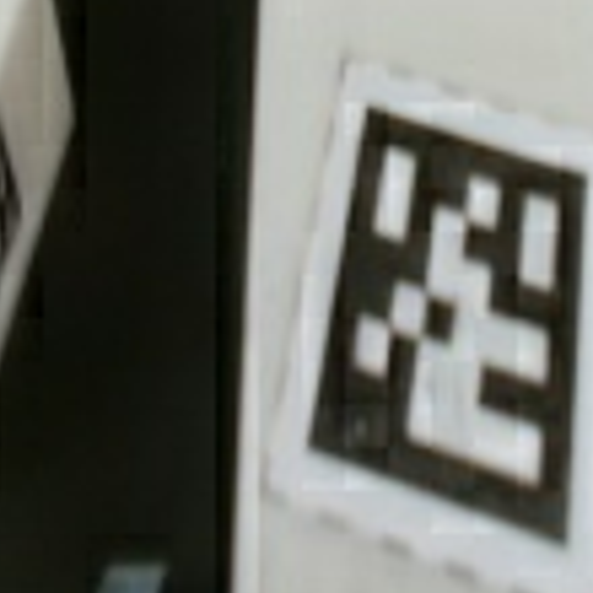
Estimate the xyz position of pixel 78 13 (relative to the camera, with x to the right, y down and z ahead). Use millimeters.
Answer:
(-54, -40, 219)

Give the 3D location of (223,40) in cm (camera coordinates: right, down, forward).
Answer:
(-1.8, -3.7, 21.7)

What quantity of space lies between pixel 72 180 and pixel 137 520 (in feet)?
0.166

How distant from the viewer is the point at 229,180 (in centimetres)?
20.5

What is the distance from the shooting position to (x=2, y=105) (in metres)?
0.175

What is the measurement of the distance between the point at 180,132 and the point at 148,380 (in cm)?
3.8

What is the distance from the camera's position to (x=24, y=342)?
0.631 ft

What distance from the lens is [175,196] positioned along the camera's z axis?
8.03 inches

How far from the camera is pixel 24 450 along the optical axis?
18.6 centimetres

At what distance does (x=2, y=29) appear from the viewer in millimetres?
174

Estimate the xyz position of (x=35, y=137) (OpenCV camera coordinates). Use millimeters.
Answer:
(-56, -20, 192)

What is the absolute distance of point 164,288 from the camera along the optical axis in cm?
19.7

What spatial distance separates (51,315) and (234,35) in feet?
0.194

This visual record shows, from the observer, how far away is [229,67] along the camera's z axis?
0.707 feet

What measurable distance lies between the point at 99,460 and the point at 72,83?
57mm

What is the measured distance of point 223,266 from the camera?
199mm
